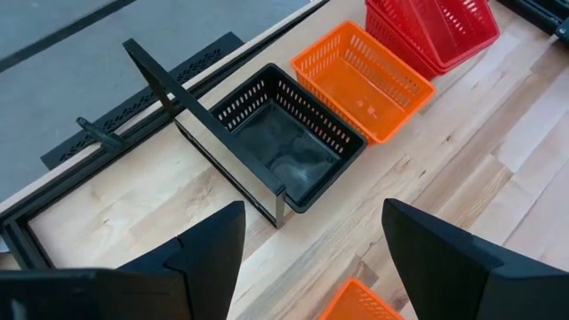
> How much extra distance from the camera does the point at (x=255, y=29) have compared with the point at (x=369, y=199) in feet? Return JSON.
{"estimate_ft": 4.0}
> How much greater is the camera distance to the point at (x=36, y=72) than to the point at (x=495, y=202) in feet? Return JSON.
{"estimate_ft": 3.5}
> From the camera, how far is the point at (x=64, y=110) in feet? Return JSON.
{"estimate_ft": 4.6}
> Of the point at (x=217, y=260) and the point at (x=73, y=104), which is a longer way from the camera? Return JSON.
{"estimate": "point at (x=73, y=104)"}
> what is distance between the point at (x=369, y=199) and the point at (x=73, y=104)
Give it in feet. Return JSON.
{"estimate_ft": 5.2}
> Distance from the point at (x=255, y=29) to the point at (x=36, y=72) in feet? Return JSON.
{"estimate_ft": 3.8}
